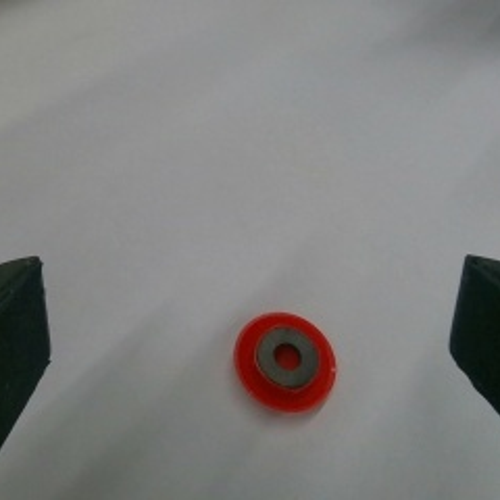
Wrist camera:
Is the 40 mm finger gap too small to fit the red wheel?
nope

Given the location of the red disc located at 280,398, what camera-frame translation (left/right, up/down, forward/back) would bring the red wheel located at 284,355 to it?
left 2 mm; down 11 mm; back 6 mm

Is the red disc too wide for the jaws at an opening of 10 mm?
yep

